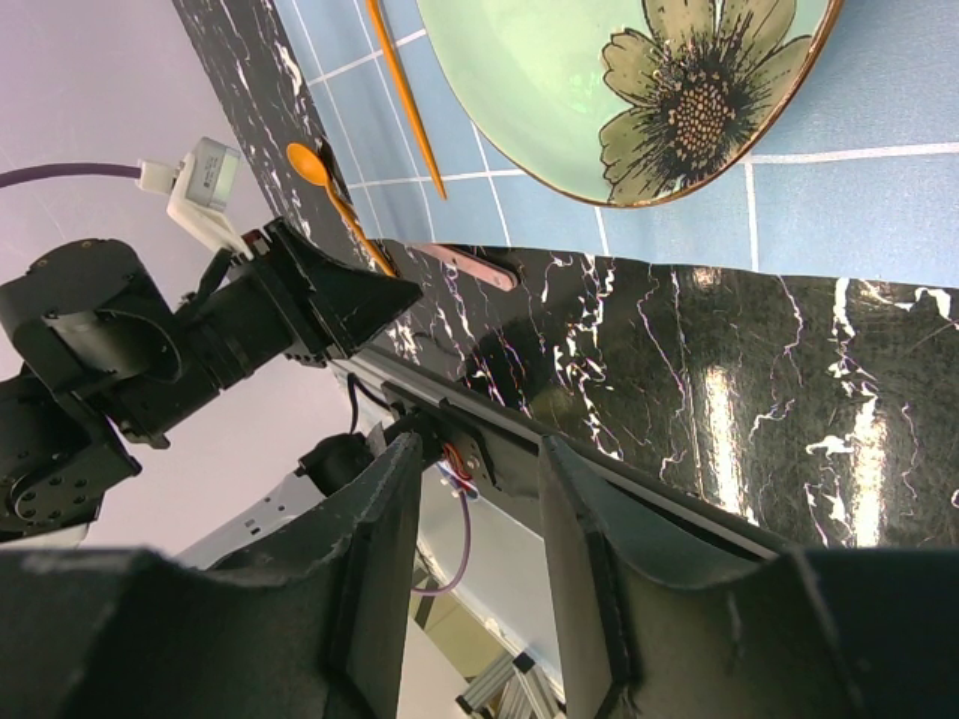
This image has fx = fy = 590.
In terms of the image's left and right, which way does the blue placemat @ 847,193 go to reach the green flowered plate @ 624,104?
left

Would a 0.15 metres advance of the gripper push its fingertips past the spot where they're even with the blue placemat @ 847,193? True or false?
True.

